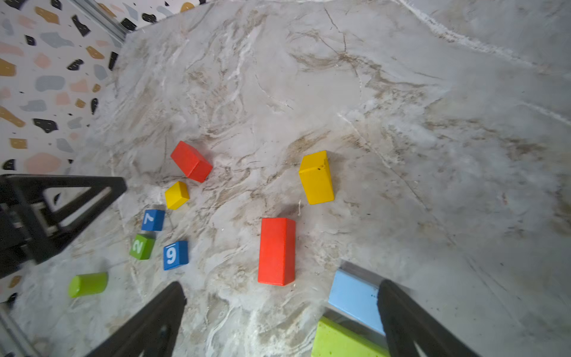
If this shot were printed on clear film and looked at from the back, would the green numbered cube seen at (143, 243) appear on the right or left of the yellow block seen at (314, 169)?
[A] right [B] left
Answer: A
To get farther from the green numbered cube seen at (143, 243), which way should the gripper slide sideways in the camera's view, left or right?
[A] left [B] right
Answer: B
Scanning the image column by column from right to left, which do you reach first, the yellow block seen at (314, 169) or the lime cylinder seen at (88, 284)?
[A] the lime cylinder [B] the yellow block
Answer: B
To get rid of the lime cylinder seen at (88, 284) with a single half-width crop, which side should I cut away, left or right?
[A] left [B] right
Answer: A
